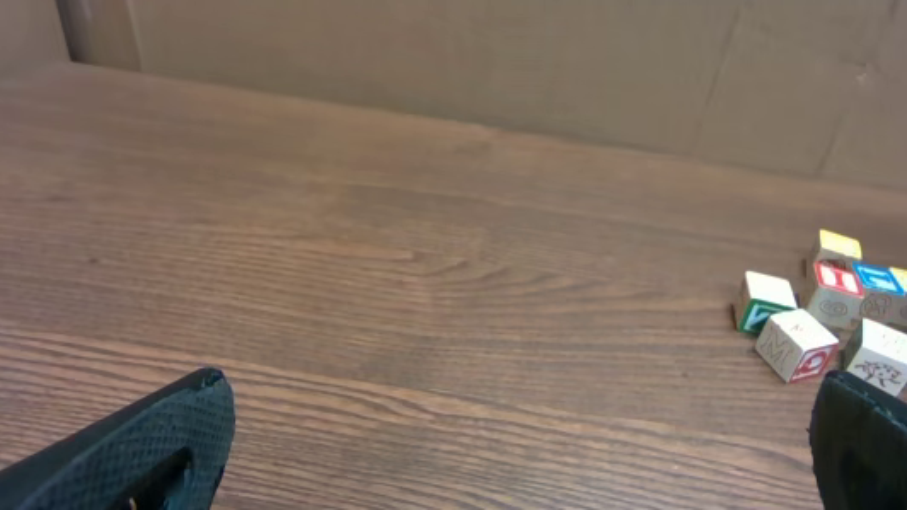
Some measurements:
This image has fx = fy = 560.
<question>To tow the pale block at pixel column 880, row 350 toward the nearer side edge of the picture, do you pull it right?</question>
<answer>Yes.</answer>
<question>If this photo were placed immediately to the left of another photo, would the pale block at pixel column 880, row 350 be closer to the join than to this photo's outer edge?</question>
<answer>Yes.</answer>
